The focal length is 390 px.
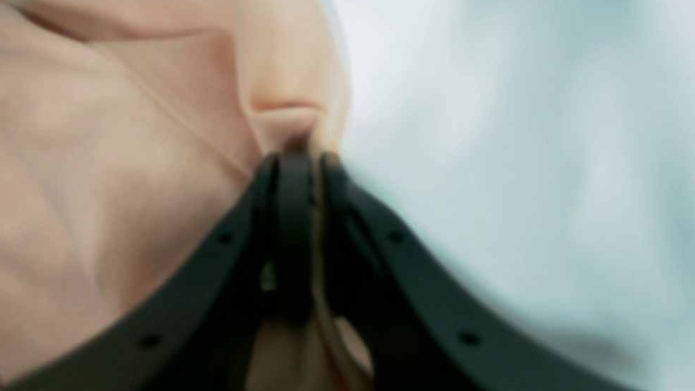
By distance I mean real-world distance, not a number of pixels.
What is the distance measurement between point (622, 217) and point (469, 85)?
0.185ft

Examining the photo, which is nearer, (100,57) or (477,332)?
(477,332)

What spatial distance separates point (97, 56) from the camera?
0.134 m

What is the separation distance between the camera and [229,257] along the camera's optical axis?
0.076m

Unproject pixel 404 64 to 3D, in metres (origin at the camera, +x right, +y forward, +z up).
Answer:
(0.018, 0.129, 0.043)

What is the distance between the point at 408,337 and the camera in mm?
70

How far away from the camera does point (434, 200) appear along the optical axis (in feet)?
0.404

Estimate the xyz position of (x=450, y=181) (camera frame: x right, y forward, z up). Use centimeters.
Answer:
(3.1, 12.3, 0.4)

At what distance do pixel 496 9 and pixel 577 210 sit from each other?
0.214 feet

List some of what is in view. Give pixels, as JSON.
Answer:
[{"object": "t-shirt", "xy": [33, 179]}]

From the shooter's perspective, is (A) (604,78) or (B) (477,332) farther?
(A) (604,78)

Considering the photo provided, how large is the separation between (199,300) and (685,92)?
0.443ft

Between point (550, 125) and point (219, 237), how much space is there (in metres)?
0.099

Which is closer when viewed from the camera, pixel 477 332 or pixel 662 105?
pixel 477 332

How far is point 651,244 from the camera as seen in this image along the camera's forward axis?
0.112 m

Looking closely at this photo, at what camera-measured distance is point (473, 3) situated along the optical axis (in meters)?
0.127

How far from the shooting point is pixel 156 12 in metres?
0.133

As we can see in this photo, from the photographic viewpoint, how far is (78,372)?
0.159 ft
